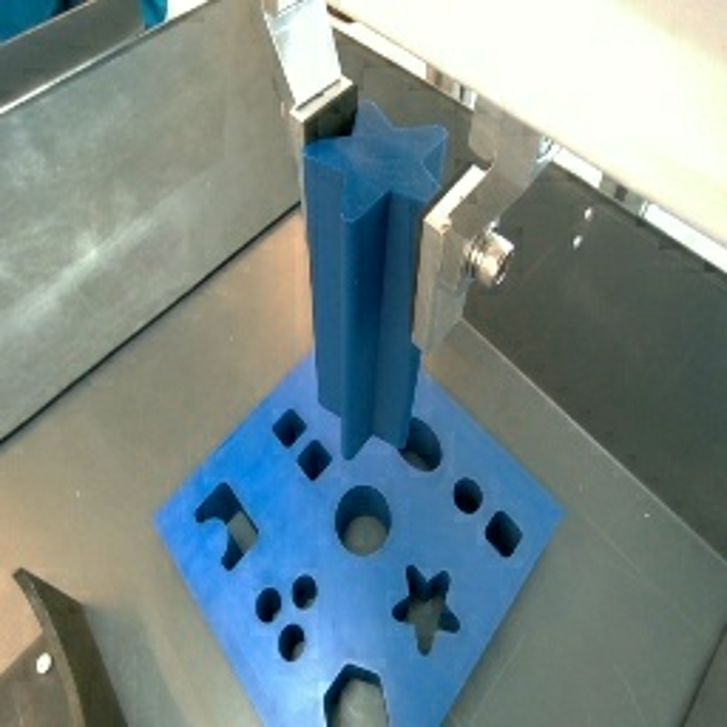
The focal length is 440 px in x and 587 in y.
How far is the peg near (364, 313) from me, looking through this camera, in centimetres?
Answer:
That's 14.0 centimetres.
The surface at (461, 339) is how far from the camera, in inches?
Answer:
Roughly 18.8 inches.
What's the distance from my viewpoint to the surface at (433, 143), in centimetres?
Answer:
The surface at (433, 143) sits about 13.4 centimetres away.
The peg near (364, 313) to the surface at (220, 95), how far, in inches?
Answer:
Just about 20.0 inches.
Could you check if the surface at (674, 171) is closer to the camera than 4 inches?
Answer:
yes
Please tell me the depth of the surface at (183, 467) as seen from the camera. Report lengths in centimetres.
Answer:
The camera is 43.0 centimetres from the surface at (183, 467).
